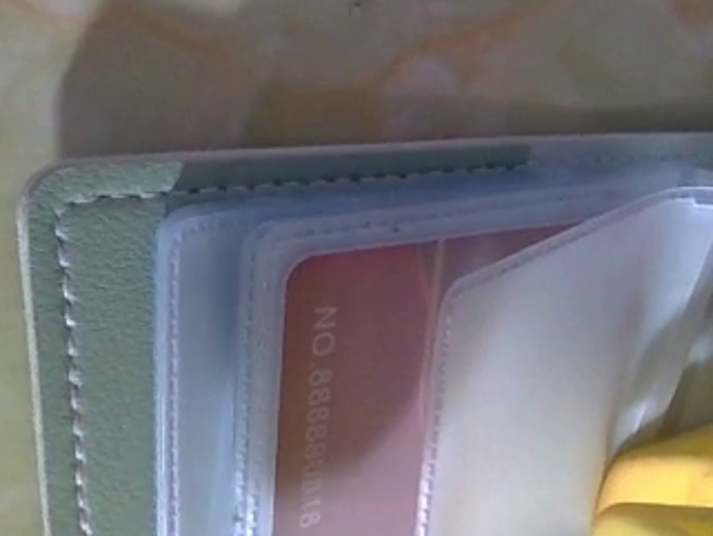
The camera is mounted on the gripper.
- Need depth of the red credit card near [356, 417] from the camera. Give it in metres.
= 0.100
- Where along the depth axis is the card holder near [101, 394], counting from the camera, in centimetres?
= 9.6
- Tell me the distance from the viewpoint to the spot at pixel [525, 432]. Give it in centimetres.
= 11.4
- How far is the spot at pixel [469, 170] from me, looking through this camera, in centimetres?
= 10.4
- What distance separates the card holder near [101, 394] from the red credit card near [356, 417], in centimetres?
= 2.8
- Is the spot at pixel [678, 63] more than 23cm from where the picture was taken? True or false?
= False
